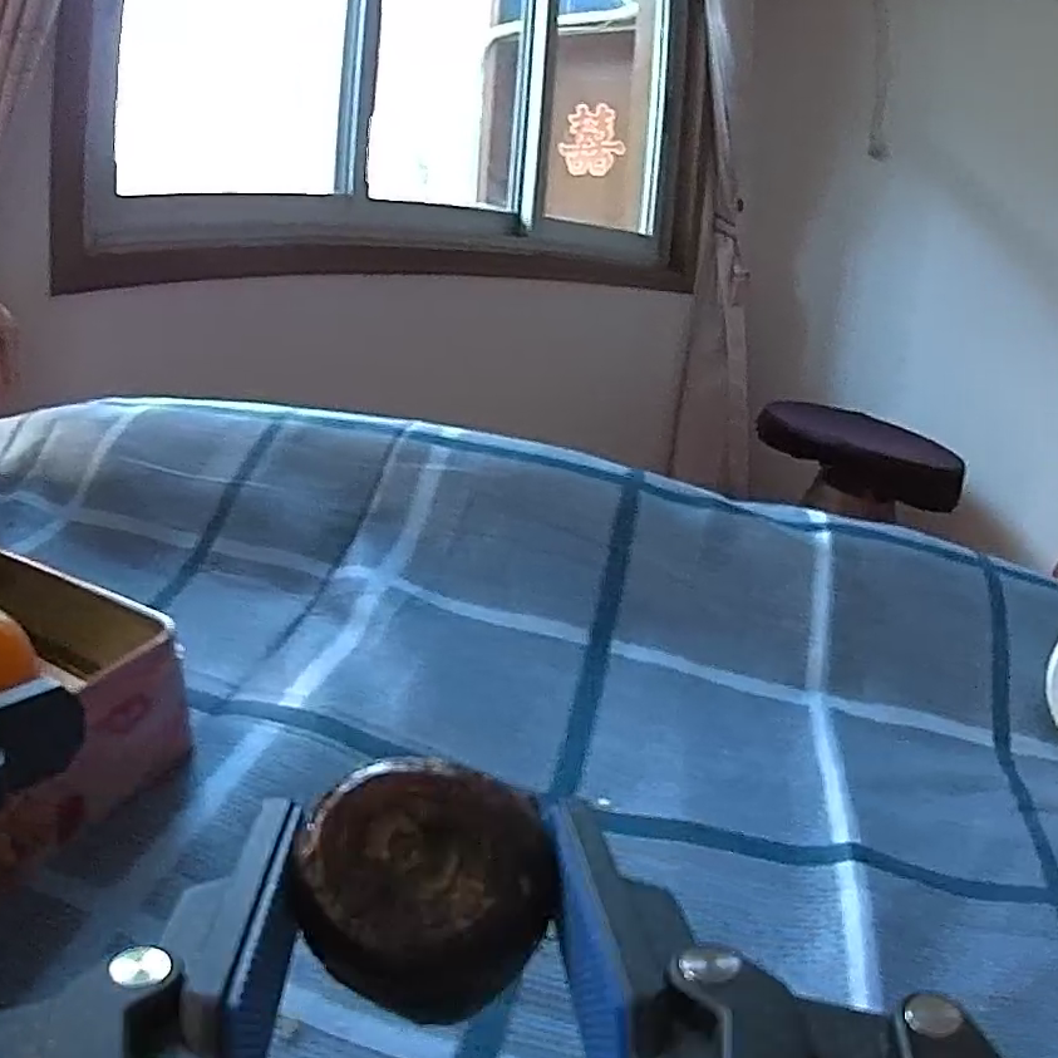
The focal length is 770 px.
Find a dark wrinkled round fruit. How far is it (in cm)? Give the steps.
Pixel: (426, 885)
Edge pixels: (313, 813), (532, 950)
Size in pixels = sqrt((532 - 313)^2 + (950 - 813)^2) = 258 px
Real size: about 3.7 cm
Distance = focal length * real size / size in pixels = 770 * 3.7 / 258 = 11.0 cm
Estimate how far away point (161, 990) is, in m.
0.073
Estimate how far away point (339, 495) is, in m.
0.405
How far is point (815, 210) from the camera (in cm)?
199.0
